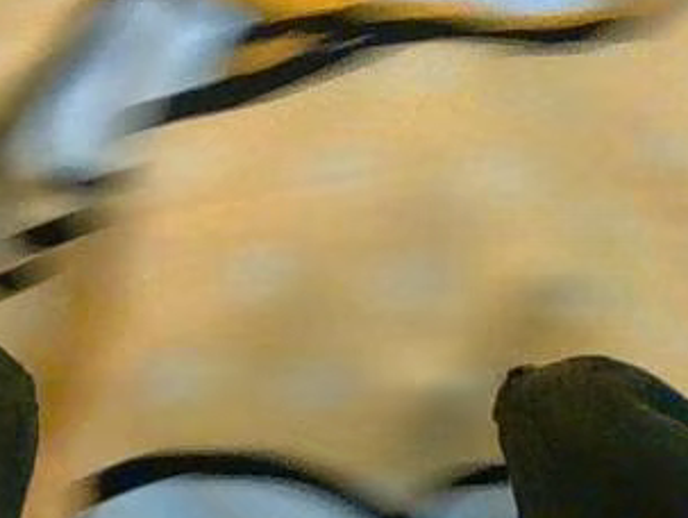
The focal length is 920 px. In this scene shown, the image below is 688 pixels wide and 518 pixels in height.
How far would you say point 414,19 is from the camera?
0.19 m

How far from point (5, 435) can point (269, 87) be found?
117 millimetres

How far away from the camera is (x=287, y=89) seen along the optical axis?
0.611 ft

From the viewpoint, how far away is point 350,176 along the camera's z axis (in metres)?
0.18

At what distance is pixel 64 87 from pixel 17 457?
14.2 centimetres

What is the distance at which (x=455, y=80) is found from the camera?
0.599 ft

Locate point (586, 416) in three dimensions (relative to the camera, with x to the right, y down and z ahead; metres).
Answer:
(0.023, 0.015, 0.092)

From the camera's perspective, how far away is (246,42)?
0.19 meters

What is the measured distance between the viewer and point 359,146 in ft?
0.58

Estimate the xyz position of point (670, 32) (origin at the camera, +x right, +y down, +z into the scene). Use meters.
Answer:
(0.062, -0.043, 0.192)

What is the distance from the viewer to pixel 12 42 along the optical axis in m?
0.22

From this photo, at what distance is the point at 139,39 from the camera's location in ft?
0.68

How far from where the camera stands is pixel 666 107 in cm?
18.4

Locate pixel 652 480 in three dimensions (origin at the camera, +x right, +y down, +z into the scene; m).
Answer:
(0.025, 0.018, 0.079)
